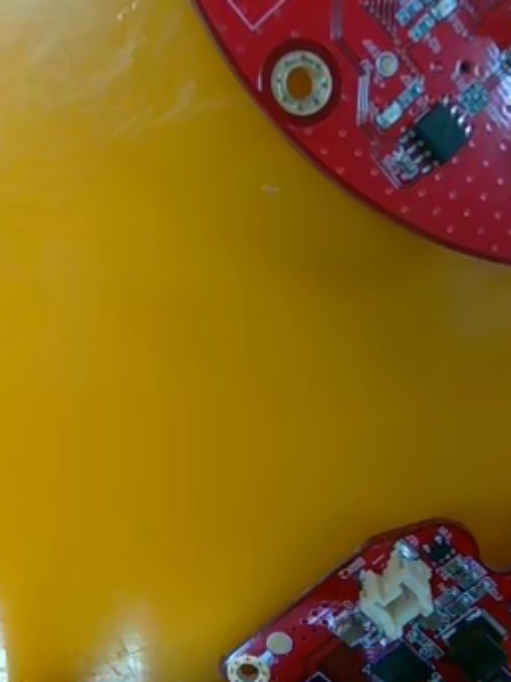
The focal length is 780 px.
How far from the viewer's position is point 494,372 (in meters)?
0.103

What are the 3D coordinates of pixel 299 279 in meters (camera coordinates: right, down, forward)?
(0.005, -0.007, 0.097)

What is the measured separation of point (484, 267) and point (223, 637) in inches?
2.43

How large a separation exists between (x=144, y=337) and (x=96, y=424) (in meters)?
0.013

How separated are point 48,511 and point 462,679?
62 mm

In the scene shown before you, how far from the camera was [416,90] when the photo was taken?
0.078 metres

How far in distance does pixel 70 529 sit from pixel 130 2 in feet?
0.213

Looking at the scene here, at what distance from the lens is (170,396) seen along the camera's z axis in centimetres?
9.9

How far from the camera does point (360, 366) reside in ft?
0.330

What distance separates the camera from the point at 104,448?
0.100 m

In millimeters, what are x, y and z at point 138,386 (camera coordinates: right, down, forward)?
(-15, 6, 98)

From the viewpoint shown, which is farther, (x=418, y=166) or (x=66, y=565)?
(x=66, y=565)

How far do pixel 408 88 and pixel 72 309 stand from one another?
1.81 inches

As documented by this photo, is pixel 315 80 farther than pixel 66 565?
No

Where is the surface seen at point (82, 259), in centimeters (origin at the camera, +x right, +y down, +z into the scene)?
(-2.1, -1.0, 9.4)

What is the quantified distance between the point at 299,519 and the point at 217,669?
0.026m

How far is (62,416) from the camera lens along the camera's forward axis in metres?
0.098

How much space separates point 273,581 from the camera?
4.23 inches

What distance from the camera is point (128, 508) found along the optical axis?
0.335 ft

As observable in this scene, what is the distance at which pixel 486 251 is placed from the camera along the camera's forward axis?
83 millimetres
